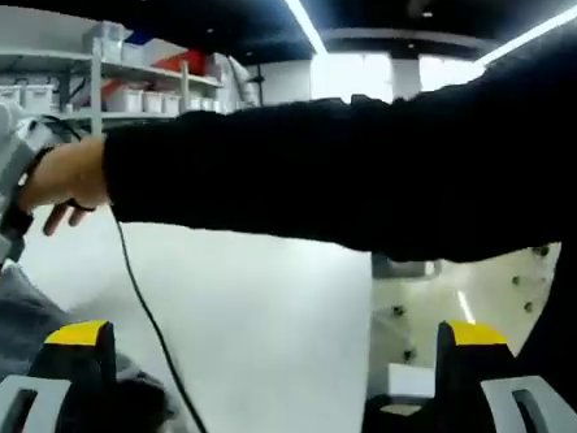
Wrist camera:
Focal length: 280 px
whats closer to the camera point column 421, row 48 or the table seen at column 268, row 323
the table seen at column 268, row 323
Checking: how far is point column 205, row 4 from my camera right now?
2.69 m
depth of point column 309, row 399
0.16 m
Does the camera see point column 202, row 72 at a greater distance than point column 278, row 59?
no
